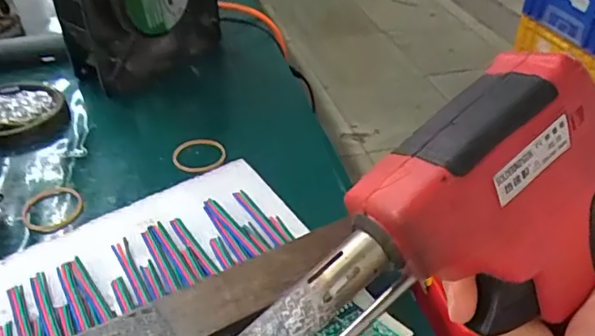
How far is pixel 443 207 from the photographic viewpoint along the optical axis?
144 mm

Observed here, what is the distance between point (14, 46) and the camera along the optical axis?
45.8 cm

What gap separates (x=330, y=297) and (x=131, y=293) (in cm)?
13.8

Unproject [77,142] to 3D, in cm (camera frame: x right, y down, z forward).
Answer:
(-14.6, -1.7, 35.7)

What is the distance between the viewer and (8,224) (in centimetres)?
29.7

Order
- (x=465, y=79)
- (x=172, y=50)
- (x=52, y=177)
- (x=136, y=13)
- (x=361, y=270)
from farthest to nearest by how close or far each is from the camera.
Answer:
1. (x=465, y=79)
2. (x=172, y=50)
3. (x=136, y=13)
4. (x=52, y=177)
5. (x=361, y=270)

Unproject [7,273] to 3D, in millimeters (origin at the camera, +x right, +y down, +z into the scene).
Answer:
(-137, 50, 256)

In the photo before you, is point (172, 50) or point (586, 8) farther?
point (586, 8)

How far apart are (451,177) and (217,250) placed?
0.506ft

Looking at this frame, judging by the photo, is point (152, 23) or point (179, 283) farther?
point (152, 23)

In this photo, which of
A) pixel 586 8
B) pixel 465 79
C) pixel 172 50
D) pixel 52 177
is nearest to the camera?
pixel 52 177

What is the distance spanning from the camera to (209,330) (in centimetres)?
20.5

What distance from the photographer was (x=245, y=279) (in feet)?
0.740

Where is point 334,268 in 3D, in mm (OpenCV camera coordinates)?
(10, 27, 145)

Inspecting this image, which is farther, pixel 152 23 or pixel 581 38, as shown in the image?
pixel 581 38

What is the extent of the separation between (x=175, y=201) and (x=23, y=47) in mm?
265

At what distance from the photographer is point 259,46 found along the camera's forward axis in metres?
0.484

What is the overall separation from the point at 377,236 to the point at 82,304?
157mm

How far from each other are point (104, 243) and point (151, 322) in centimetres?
7.7

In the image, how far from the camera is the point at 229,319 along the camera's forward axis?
0.209m

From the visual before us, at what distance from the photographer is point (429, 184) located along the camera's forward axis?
143 mm

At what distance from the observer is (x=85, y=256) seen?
0.263 metres

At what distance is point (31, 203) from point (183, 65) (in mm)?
185
